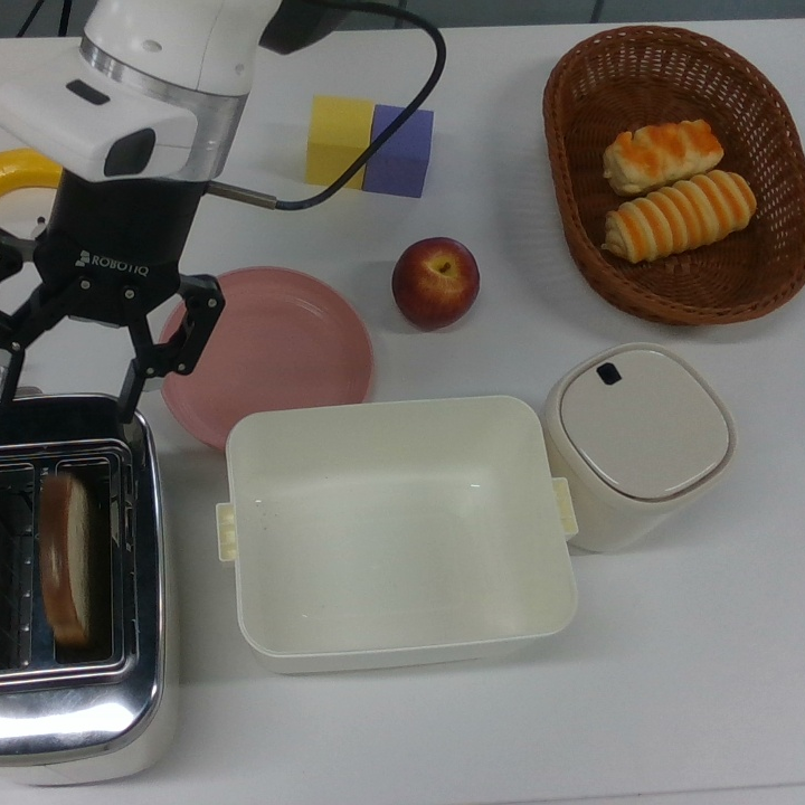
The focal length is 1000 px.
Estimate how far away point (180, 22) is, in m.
0.46
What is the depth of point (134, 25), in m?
0.47
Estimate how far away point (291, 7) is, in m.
0.56
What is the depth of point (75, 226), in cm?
52.2
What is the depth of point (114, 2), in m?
0.47
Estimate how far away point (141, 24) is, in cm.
46.4
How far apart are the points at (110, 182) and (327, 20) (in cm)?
16.8
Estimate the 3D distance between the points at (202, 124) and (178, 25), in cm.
4.8
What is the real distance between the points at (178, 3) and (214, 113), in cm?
5.4
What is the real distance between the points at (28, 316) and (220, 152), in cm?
14.7
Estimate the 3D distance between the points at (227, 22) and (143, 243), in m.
0.12
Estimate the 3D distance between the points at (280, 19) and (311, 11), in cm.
1.8
